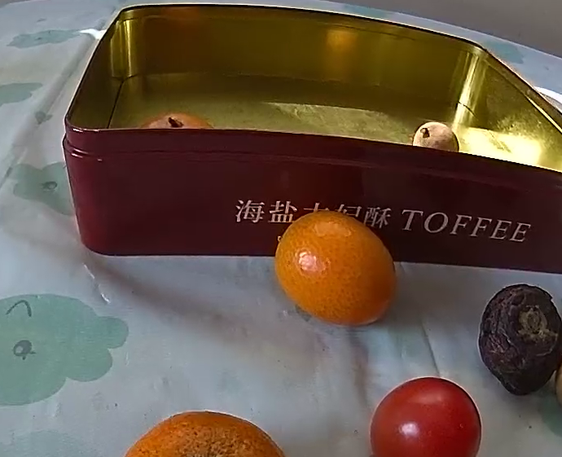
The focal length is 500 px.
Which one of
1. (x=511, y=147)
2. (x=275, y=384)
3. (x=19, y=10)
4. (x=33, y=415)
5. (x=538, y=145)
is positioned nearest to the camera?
(x=33, y=415)

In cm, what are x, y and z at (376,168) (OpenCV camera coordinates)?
(3.3, -2.1, 16.8)

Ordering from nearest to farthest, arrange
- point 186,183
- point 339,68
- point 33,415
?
point 33,415, point 186,183, point 339,68

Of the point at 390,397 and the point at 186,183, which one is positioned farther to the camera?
the point at 186,183

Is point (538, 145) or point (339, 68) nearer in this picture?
point (538, 145)

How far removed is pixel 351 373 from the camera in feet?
0.494

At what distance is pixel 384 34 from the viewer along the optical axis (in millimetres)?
314

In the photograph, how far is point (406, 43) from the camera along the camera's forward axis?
31.8cm

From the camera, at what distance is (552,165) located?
0.251 metres

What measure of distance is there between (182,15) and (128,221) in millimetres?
179

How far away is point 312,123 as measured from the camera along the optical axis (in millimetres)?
279

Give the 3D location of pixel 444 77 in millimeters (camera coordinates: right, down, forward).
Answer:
(117, -111, 335)

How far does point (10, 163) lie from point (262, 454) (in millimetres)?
196

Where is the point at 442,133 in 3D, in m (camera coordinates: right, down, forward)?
(0.083, -0.051, 0.246)

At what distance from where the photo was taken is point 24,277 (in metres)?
0.163

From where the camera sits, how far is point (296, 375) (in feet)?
0.483

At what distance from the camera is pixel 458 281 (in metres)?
0.194

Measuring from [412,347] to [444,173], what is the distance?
0.062 metres

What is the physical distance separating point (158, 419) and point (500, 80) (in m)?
0.289

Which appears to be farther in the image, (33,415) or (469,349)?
(469,349)

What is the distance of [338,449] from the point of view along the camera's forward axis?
0.129 metres

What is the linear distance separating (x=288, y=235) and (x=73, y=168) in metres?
0.075

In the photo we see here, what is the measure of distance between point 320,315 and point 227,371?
1.35 inches
